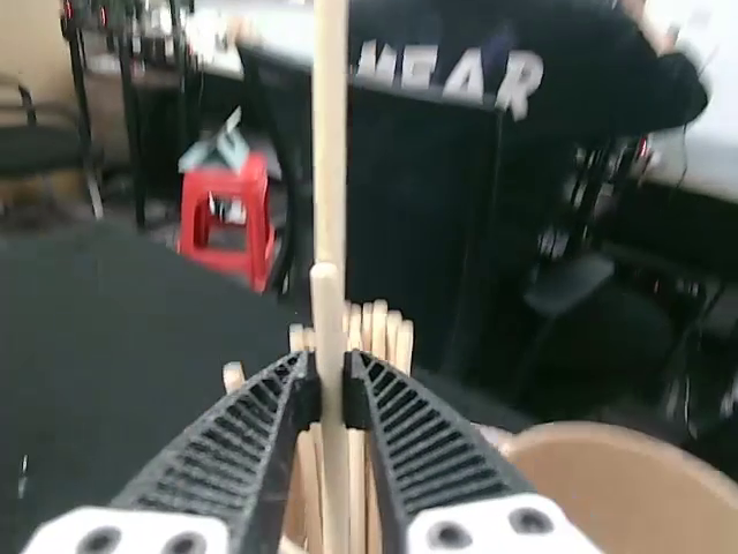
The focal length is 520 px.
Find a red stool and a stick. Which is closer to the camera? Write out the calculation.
Red stool: at (247, 185), depth ≈ 128.2 cm
Stick: at (324, 277), depth ≈ 12.0 cm
Compare the depths: 12.0 < 128.2
Closer: stick
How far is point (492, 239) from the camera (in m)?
0.640
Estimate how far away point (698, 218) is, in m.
1.093
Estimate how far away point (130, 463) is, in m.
0.332
